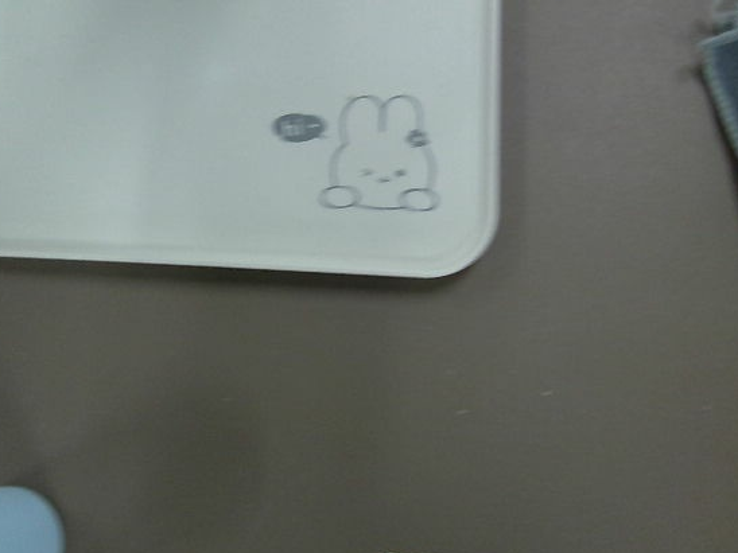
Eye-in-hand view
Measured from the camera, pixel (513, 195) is 31.8 cm away.
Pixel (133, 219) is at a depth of 33.5 cm.
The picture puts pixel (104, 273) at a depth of 33.3 cm.
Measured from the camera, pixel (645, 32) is 32.3 cm away.
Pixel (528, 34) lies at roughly 32.8 cm from the camera.
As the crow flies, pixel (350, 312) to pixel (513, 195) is 10.3 cm.
